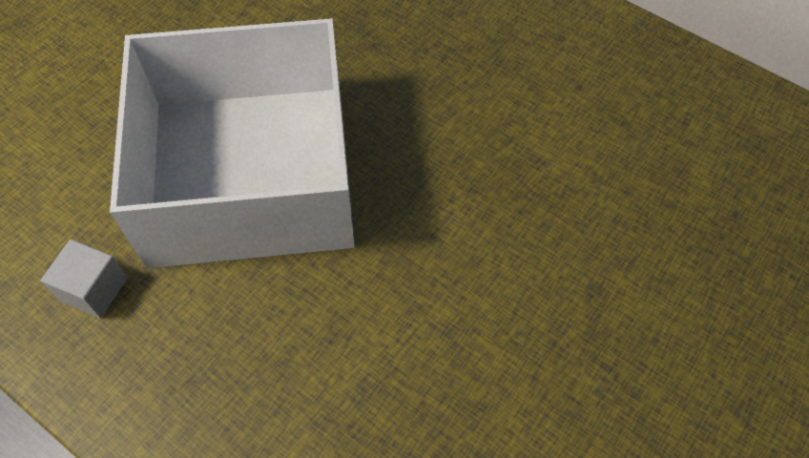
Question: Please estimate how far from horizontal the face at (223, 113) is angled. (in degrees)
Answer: 0

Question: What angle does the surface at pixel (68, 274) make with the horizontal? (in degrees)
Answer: 0

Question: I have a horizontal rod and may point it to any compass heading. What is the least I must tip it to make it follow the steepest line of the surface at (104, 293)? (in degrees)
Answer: 90

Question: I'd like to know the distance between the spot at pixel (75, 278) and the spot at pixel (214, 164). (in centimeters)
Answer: 13.7

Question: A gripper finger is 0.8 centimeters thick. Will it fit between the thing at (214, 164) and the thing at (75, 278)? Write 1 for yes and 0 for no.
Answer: 1

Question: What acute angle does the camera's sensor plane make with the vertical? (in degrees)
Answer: 61

